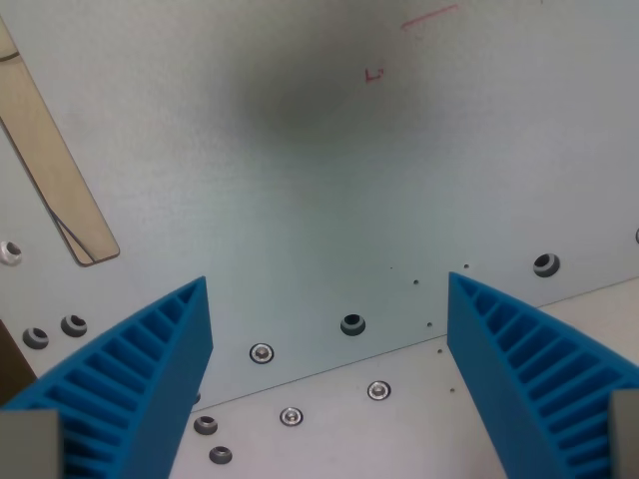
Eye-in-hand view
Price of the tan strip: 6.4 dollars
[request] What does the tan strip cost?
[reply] 6.4 dollars
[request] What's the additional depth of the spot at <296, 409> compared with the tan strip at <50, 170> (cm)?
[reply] Just about 8.6 cm.
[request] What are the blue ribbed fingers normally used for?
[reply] They are gripper fingers, normally used to grasp and hold objects.
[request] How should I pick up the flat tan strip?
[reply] Grip it across its narrow width and lift it gently, since it looks thin and has dark lines that may be cracks.
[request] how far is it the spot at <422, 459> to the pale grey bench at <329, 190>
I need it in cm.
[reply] Straight line: 24.5 cm.
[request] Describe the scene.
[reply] Two blue ribbed gripper fingers reach in over a pale grey surface with holes and screws along a seam. A flat tan strip lies at the upper left, and there are a few reddish marks near the top. The space between the fingers holds no loose object.
